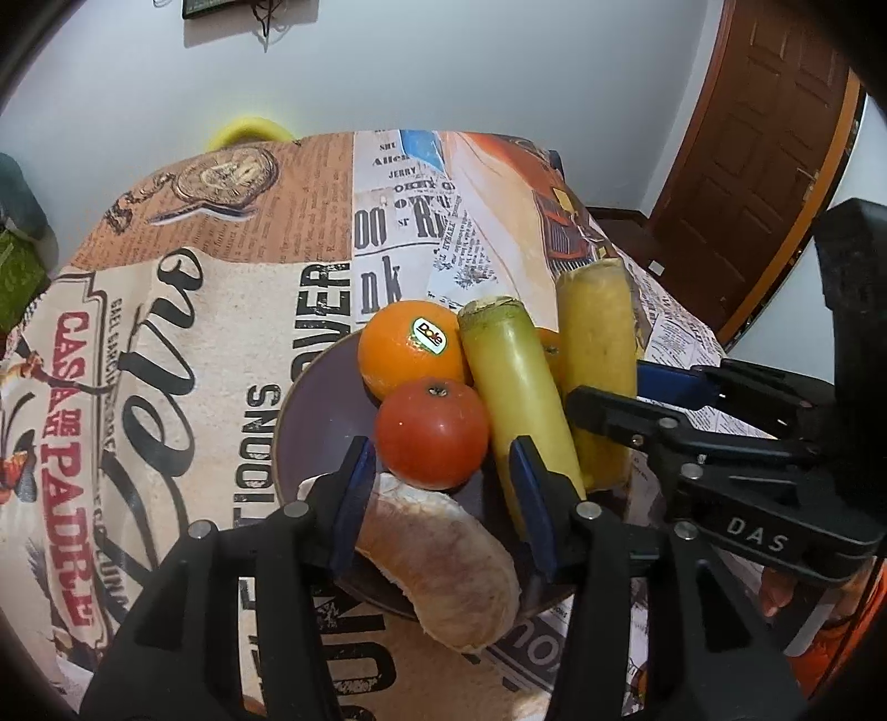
Input: For my lab report, what is the width of the tomato at 432,426? [cm]
Output: My estimate is 4.7cm.
Input: Which is closer to where the photo was taken from, the tomato at 432,426 or the dark plate?
Output: Looks like the tomato.
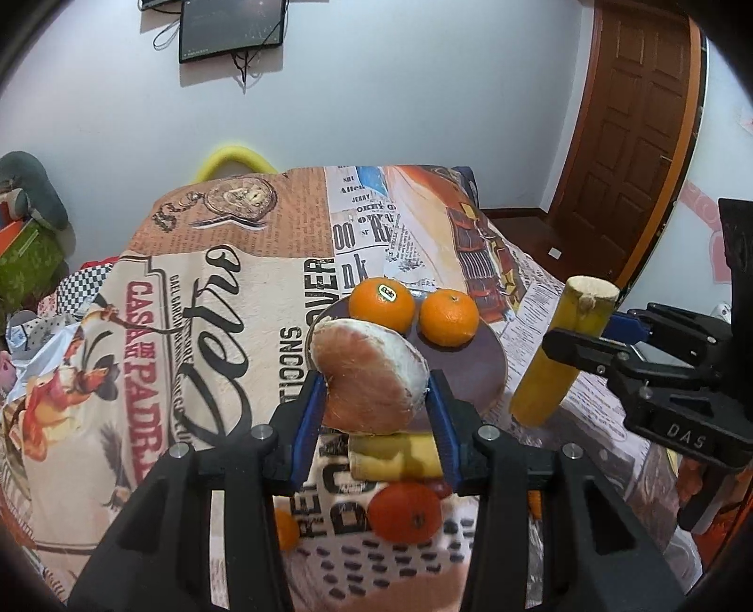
Input: For my lab report, what is the width of the smaller orange fruit at 448,315? [cm]
Output: My estimate is 6.2cm.
